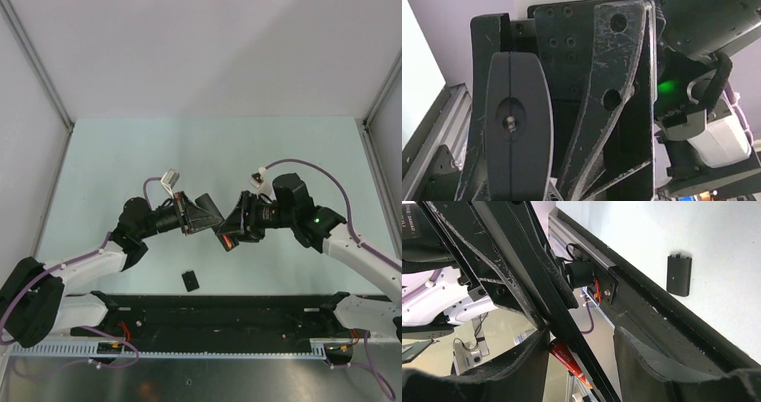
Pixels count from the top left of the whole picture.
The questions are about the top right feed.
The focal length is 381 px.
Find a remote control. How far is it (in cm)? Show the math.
Pixel: (518, 134)
Edges: (488, 170), (550, 170)
Size in pixels = 550 − 488 = 62 px
Physical size ≈ 1.5 cm
Depth = focal length × physical size / size in pixels = 381 × 1.5 / 62 = 9.2 cm
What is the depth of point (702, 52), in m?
0.242
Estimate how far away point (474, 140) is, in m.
0.201
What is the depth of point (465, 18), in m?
0.716
